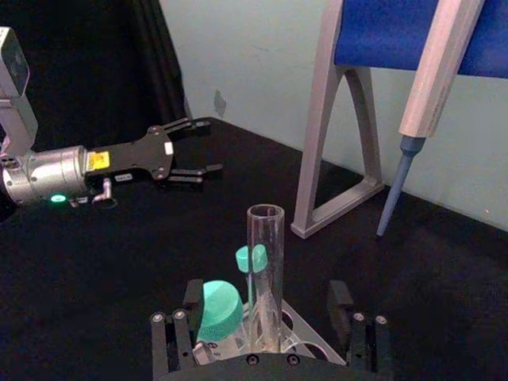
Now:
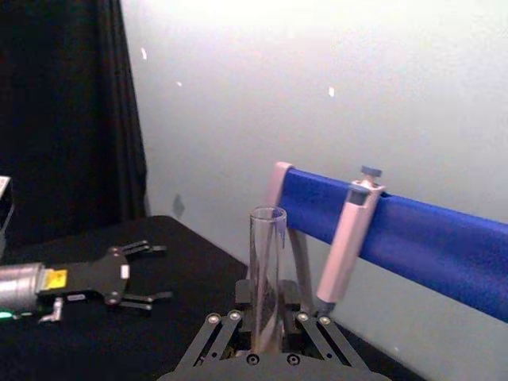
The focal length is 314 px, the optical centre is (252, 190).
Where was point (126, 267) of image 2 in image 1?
[169, 144]
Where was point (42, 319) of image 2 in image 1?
[94, 199]
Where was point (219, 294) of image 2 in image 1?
[274, 179]
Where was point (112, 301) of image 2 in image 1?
[159, 176]
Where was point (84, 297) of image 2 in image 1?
[131, 176]
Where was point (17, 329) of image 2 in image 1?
[84, 224]
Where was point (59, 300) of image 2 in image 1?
[107, 180]
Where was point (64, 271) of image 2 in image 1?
[106, 153]
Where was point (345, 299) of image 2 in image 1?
[421, 165]
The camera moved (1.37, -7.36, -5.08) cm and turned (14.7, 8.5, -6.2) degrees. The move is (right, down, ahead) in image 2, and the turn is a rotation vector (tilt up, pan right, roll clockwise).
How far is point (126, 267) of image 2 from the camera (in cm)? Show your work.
Same point in image 1: (169, 144)
Lens distortion: small
With the camera's turn undone = (169, 144) rotated by (-14.7, -8.5, 6.2) degrees = (119, 213)
Disparity in y = 213 - 267 = -54 px
Pixels from centre = 213 - 190 = 23 px
Depth = (focal length · move down - pixels from centre · move ahead) / disparity = (314 · (-7.36) - 23 · (-5.08)) / (-54) = (-2311.04 - (-116.84)) / (-54) = -2194.2 / (-54) = 40.6 cm
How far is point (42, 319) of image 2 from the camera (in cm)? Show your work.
Same point in image 1: (94, 199)
Lens distortion: small
With the camera's turn undone = (94, 199) rotated by (-14.7, -8.5, 6.2) degrees = (18, 264)
Disparity in y = 264 - 319 = -55 px
Pixels from centre = 264 - 190 = 74 px
Depth = (focal length · move down - pixels from centre · move ahead) / disparity = (314 · (-7.36) - 74 · (-5.08)) / (-55) = (-2311.04 - (-375.92)) / (-55) = -1935.12 / (-55) = 35.2 cm
